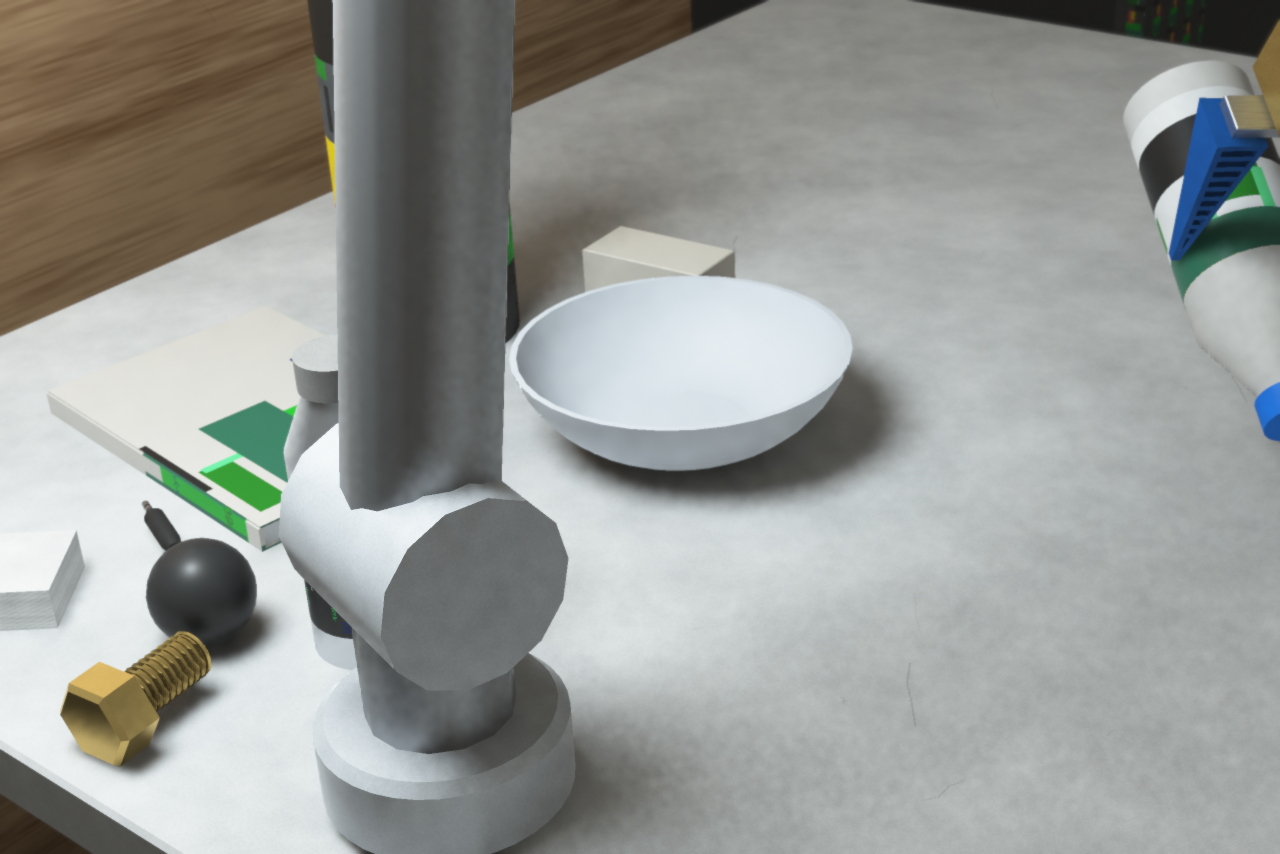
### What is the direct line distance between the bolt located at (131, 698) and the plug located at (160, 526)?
5.8 inches

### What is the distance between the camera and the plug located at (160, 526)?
31.6 inches

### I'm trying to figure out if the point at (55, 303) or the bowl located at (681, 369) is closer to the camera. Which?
The bowl located at (681, 369)

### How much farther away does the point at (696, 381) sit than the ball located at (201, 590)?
7.6 inches

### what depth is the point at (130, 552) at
31.6 inches

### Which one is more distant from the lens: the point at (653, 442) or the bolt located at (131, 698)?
The point at (653, 442)

